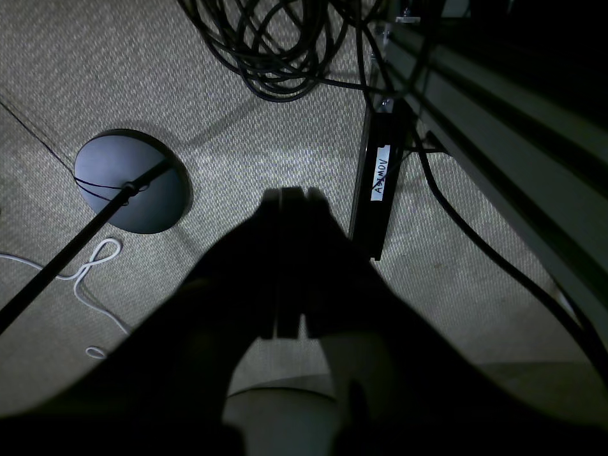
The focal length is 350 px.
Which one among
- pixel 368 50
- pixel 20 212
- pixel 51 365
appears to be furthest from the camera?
pixel 51 365

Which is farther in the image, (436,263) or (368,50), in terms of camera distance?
(436,263)

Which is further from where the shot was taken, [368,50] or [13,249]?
[13,249]

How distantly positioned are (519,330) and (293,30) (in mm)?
1030

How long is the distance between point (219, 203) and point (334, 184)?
273 millimetres

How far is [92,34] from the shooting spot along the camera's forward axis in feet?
2.020

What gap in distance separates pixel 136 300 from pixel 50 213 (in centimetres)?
33.7

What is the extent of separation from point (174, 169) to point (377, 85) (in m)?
0.442

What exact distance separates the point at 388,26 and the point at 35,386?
1677mm

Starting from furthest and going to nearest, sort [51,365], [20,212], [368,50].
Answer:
[51,365], [20,212], [368,50]

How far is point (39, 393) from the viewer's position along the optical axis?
1.328 meters

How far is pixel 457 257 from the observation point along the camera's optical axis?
891 mm

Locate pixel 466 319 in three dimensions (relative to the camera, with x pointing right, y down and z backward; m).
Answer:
(0.475, 0.268, -1.028)

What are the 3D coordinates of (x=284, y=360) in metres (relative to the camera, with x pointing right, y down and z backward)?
(-0.063, 0.417, -1.089)

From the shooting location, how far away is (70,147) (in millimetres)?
741

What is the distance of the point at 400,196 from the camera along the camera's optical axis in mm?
791

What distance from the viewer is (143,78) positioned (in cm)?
65.8

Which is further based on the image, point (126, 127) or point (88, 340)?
point (88, 340)

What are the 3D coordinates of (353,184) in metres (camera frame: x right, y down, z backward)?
(0.109, -0.096, -0.773)

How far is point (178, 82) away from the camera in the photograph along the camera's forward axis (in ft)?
2.168

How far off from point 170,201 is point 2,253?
57.4 cm

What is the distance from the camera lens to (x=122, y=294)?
3.312 ft

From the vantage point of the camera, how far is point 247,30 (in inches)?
23.89
